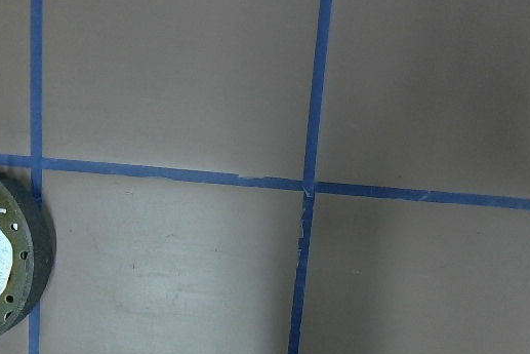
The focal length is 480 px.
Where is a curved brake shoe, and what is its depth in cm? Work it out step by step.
Location: (23, 263)
Endpoints: (2, 332), (18, 181)
Size in pixels = √((18 - 2)² + (332 - 181)²) = 152 px
Physical size ≈ 13.2 cm
Distance = focal length · physical size / size in pixels = 480 · 13.2 / 152 = 41.7 cm
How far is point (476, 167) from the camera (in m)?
0.418
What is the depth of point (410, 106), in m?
0.409
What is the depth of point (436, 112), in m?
0.410
